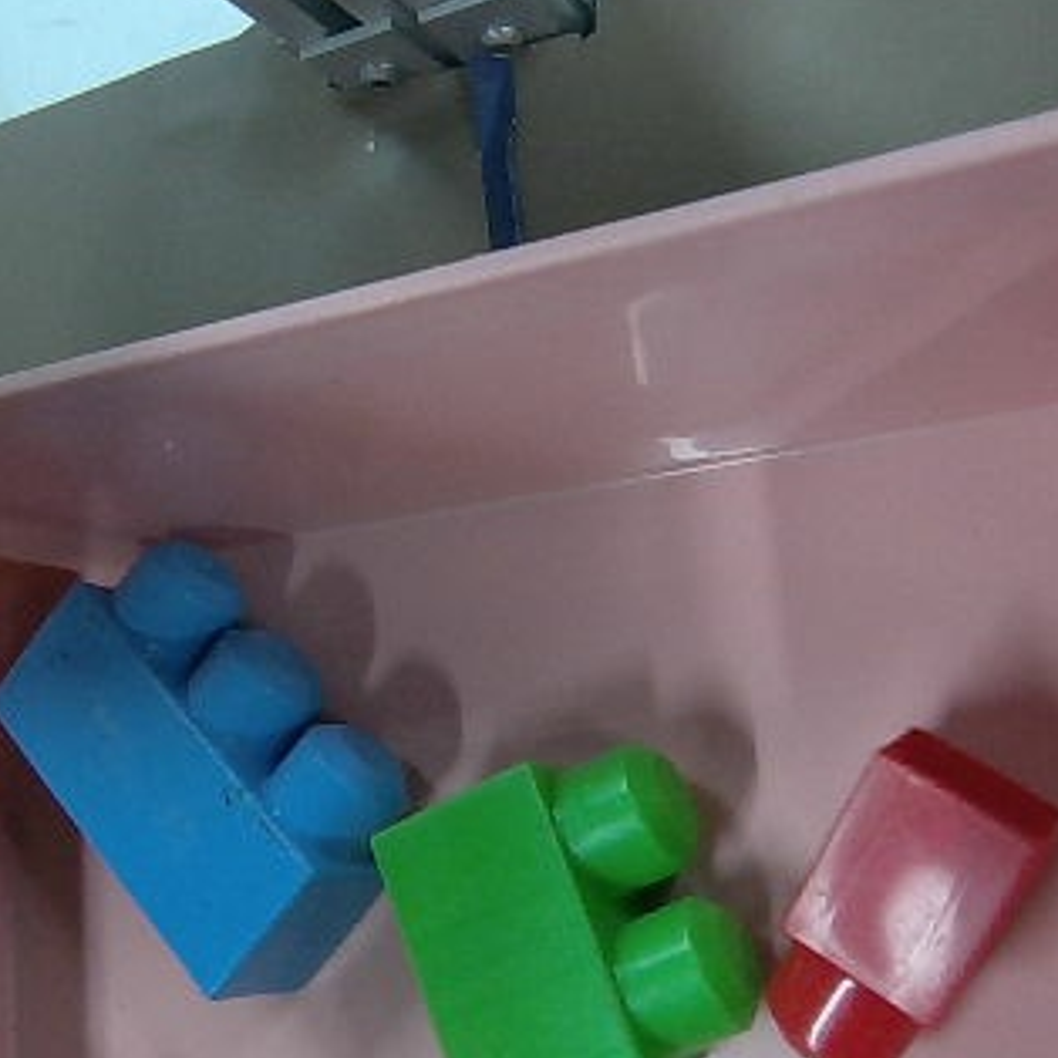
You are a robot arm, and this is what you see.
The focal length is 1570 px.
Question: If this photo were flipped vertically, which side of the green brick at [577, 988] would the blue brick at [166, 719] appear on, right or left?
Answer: left

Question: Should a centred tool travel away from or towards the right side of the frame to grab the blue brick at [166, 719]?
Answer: away from

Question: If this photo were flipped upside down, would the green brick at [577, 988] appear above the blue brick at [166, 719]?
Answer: yes

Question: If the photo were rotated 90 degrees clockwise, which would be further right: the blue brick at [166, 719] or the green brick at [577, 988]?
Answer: the blue brick

